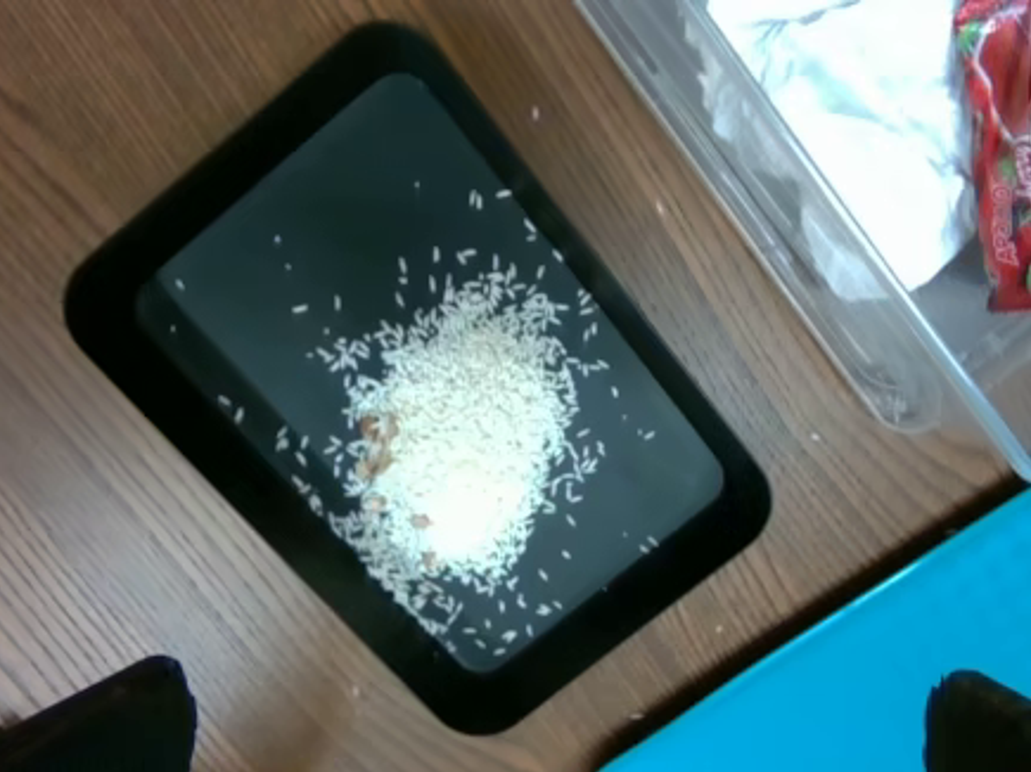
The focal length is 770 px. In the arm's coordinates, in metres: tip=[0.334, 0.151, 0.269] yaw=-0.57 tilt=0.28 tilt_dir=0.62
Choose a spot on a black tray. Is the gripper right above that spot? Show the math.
Black tray: pixel (285, 226)
Going straight down, the gripper lands at: (502, 389)
Error right in the picture ~ -0.097 m
Error up in the picture ~ 0.075 m
Picture right, in the arm's axes = (cos(yaw), sin(yaw)) = (cos(-0.57), sin(-0.57)) = (0.842, -0.540)
Picture up, in the arm's axes = (-sin(yaw), cos(yaw)) = (0.540, 0.842)
Move = error right * picture right + error up * picture up = -0.097 * (0.842, -0.540) + 0.075 * (0.540, 0.842) = (-0.041, 0.116) m
Target = tip + move = (0.334, 0.151) + (-0.041, 0.116) = (0.293, 0.267) m
Length of the move = sqrt((-0.041)**2 + 0.116**2) = 0.123 m
Lined up (within 0.02 m)? 0.123 >= 0.02, so no
